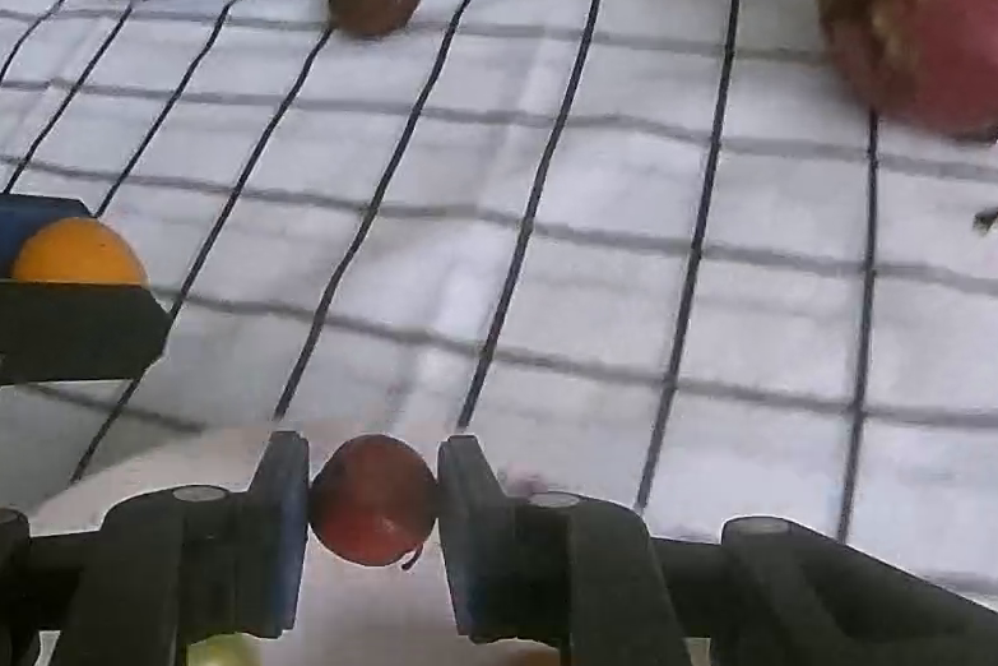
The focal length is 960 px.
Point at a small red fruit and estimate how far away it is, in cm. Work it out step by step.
Location: (374, 502)
Opposite edges: (372, 435), (372, 567)
Size in the image = 567 − 435 = 132 px
True size ≈ 1.8 cm
Depth = focal length × true size / size in the image = 960 × 1.8 / 132 = 13.1 cm
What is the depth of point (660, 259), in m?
0.24
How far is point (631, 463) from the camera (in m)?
0.21
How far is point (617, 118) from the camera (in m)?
0.28
